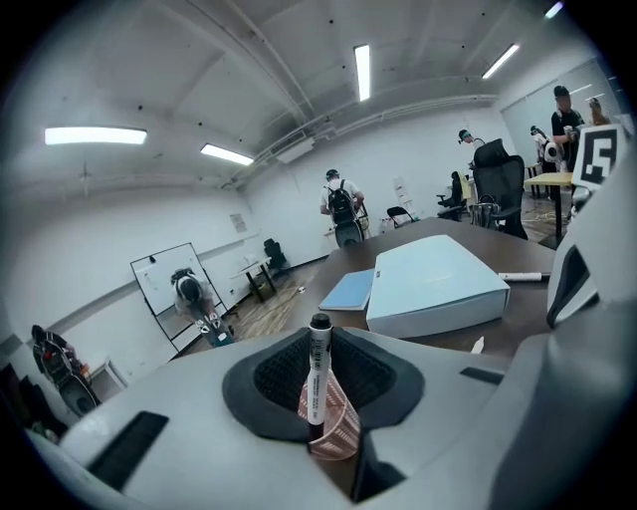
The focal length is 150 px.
Input: Distance between the surface at (303, 264) and the surface at (316, 182) please
(in m)
Output: 2.34 meters
Input: Next: the surface at (303, 264) or the surface at (226, 261), which is closer to the camera?
Output: The surface at (226, 261)
Input: Depth reading at the surface at (316, 182) in m?
Output: 3.75 meters
